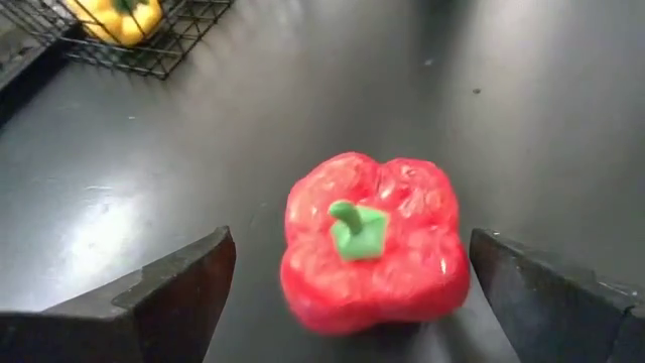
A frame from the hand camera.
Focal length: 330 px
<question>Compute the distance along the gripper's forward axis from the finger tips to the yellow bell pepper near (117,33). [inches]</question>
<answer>9.9 in</answer>
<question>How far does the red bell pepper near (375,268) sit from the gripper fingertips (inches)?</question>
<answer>0.5 in</answer>
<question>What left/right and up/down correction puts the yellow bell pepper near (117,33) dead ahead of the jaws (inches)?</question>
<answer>8.5 in to the left; 3.4 in up</answer>
